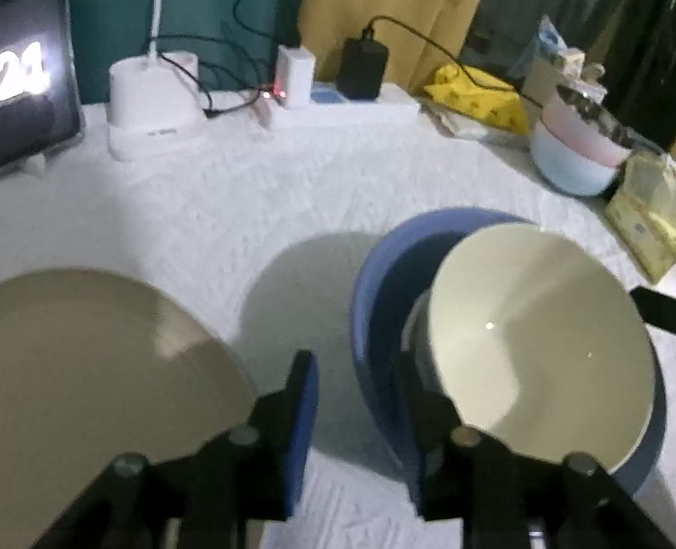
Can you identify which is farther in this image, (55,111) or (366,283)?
(55,111)

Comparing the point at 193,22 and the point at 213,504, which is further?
the point at 193,22

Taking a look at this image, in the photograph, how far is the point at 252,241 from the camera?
271 millimetres

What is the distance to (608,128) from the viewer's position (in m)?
0.361

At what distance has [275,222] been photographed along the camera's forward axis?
0.946 feet

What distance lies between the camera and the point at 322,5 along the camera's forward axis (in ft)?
1.137

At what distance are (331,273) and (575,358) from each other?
0.165m

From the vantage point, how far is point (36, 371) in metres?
0.155

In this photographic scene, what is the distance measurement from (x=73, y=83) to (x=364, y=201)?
0.310m

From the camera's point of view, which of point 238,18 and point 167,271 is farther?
point 238,18

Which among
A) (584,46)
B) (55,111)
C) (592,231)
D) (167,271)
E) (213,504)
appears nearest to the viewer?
(213,504)

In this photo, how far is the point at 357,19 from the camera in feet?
1.213

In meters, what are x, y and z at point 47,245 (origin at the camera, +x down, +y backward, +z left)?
(-0.021, -0.227, 0.217)

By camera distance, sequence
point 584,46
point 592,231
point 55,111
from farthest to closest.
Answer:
point 584,46, point 592,231, point 55,111

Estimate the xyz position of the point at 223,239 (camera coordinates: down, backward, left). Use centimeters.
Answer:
(-2.4, -26.6, 8.2)

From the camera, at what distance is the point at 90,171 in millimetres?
288

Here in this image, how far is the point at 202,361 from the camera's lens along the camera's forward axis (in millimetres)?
176

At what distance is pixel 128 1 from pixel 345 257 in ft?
1.111

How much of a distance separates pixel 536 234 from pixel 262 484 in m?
0.161

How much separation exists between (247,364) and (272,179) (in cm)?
17.4

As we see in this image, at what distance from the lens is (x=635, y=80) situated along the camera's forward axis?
29.31 inches

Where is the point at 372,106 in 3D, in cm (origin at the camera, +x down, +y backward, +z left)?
(-19.0, -40.8, -3.8)

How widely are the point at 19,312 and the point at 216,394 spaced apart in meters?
0.125
